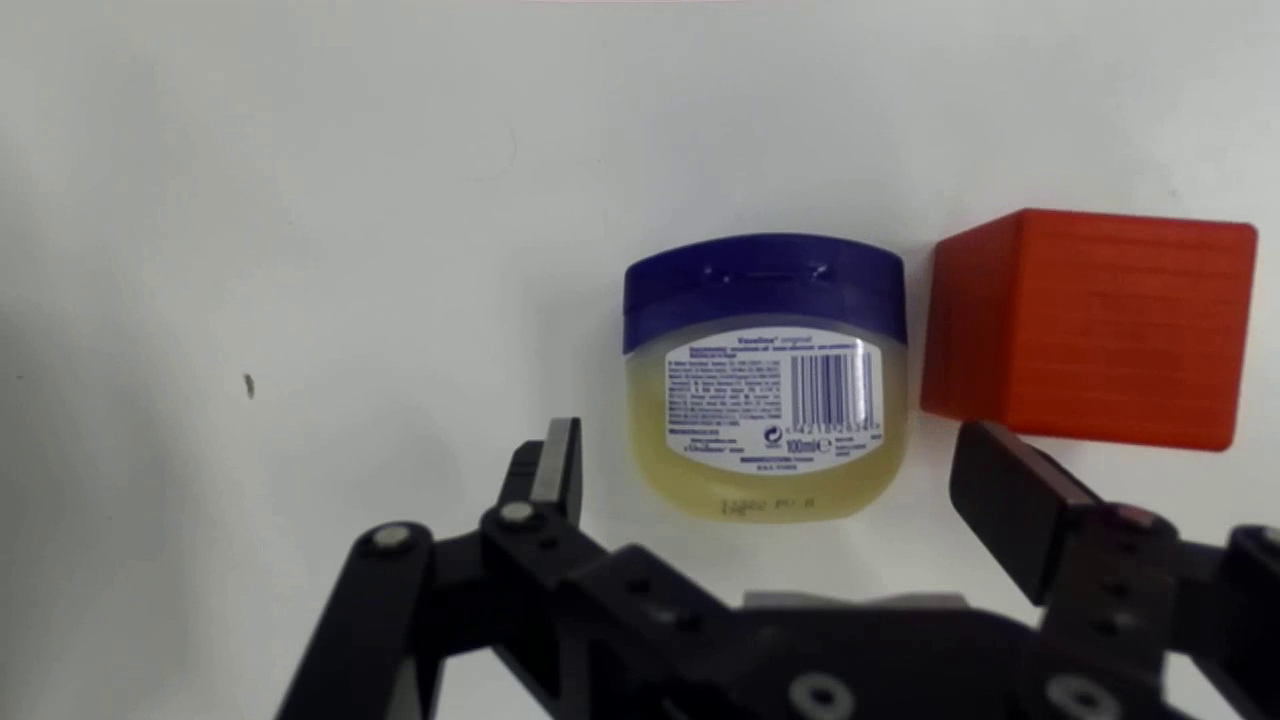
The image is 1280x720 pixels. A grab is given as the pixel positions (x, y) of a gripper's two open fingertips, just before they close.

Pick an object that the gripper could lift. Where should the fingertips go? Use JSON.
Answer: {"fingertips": [[726, 533], [750, 215]]}

